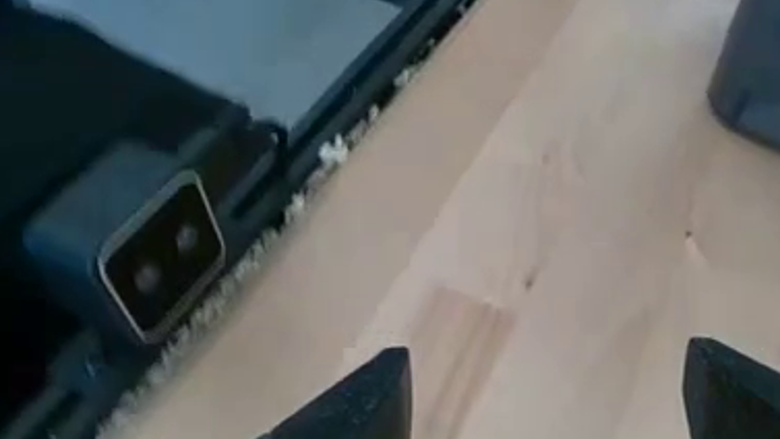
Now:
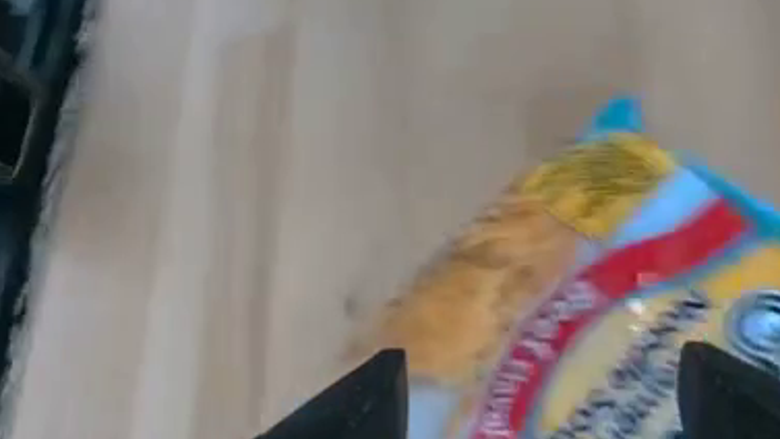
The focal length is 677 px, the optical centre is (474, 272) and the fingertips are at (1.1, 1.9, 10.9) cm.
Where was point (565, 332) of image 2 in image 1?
out of view
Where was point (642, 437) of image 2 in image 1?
out of view
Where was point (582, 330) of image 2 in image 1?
out of view
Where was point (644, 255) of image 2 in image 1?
out of view
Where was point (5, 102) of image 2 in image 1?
[190, 258]
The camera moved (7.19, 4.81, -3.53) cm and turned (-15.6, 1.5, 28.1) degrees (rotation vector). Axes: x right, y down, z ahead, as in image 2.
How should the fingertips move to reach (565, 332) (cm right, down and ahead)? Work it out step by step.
Match in image 1: out of view, so can't triangulate
Depth ≈ 19.1 cm
Right of the camera = (x - centre x) · depth / focal length = (565 - 474) · 19.1 / 677 = 2.6 cm
Down from the camera = (y - centre y) · depth / focal length = (332 - 272) · 19.1 / 677 = 1.7 cm
Offset = (right, down, depth) - fingertips = (2.6, 1.7, 19.1) - (1.1, 1.9, 10.9) = (1.5, -0.2, 8.2) cm
Between the fingers? no
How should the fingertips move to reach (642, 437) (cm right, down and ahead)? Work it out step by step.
Match in image 1: out of view, so can't triangulate
Depth ≈ 17.6 cm
Right of the camera = (x - centre x) · depth / focal length = (642 - 474) · 17.6 / 677 = 4.4 cm
Down from the camera = (y - centre y) · depth / focal length = (437 - 272) · 17.6 / 677 = 4.3 cm
Offset = (right, down, depth) - fingertips = (4.4, 4.3, 17.6) - (1.1, 1.9, 10.9) = (3.3, 2.4, 6.7) cm
Between the fingers? no
